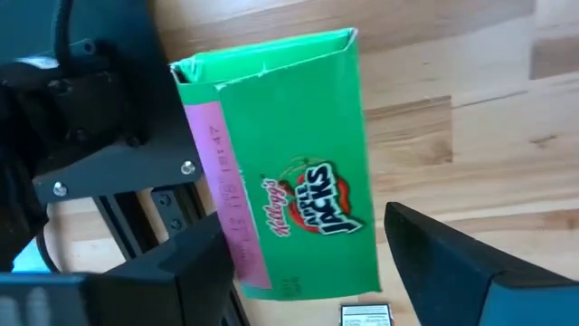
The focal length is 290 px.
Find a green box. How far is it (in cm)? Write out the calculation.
Position in the image: (289, 163)
Opposite edges: (209, 185), (367, 159)
Size in the image = √((367 - 209)² + (185 - 159)²) = 160 px
Actual size ≈ 3.8 cm
Distance = focal length · actual size / size in the image = 290 · 3.8 / 160 = 6.9 cm
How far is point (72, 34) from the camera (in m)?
0.164
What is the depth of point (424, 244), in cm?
8.1
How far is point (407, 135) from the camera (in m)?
0.186
